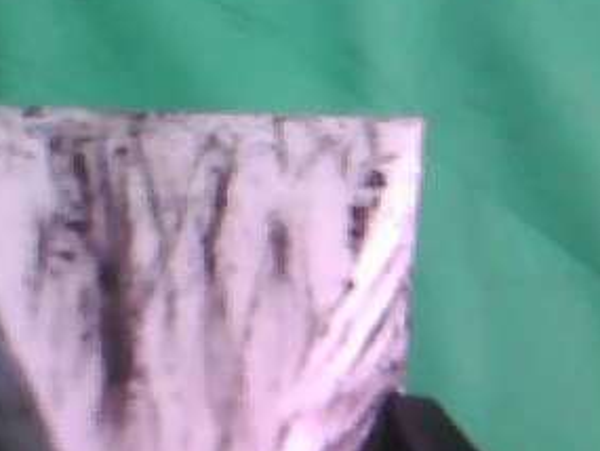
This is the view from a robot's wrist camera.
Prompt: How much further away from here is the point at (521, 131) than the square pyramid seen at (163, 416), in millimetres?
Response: 224mm

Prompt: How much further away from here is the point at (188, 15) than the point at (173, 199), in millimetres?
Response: 184mm

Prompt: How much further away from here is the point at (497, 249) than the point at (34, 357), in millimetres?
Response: 226mm

